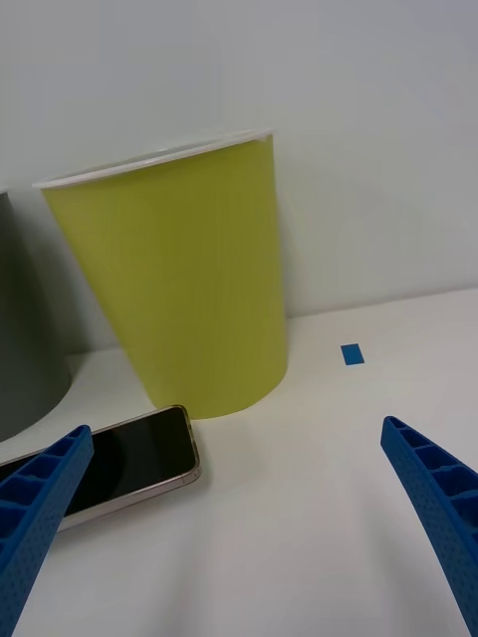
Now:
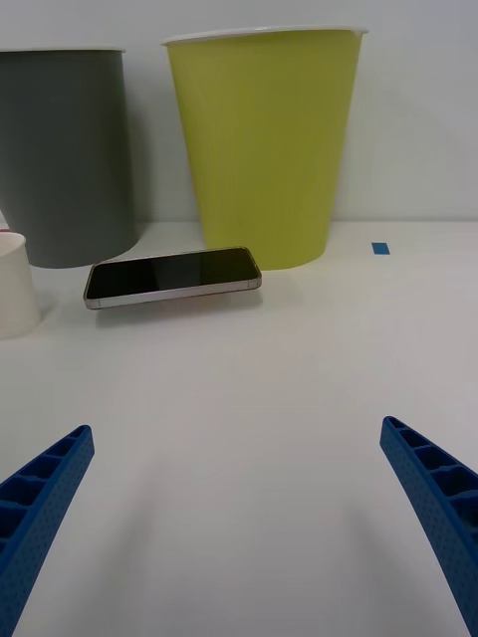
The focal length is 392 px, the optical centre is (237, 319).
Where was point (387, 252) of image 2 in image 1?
[361, 359]
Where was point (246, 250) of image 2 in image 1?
[183, 411]
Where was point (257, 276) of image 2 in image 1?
[194, 463]
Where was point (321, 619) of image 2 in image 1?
out of view
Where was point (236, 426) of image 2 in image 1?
out of view
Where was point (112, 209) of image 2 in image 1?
[22, 369]
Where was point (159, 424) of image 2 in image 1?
out of view
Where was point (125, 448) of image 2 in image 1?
out of view
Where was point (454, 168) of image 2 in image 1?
[415, 240]
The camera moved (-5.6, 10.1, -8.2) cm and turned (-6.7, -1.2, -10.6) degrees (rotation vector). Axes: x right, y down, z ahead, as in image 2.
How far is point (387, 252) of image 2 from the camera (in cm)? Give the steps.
Same point in image 1: (361, 359)
Lens distortion: small
With the camera's turn undone = (361, 359) rotated by (6.7, 1.2, 10.6) degrees = (364, 336)
Shift in y = 336 - 252 = 84 px
Pixels from centre = 336 - 319 = 17 px
Depth = (focal length * move down - pixels from centre * move ahead) / shift = (392 * 10.1 - 17 * (-8.2)) / 84 = (3959.2 - (-139.4)) / 84 = 4098.6 / 84 = 48.8 cm
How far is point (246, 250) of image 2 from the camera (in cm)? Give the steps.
Same point in image 1: (183, 411)
Lens distortion: small
With the camera's turn undone = (183, 411) rotated by (6.7, 1.2, 10.6) degrees = (181, 353)
Shift in y = 353 - 250 = 103 px
Pixels from centre = 353 - 319 = 34 px
Depth = (focal length * move down - pixels from centre * move ahead) / shift = (392 * 10.1 - 34 * (-8.2)) / 103 = (3959.2 - (-278.8)) / 103 = 4238 / 103 = 41.1 cm
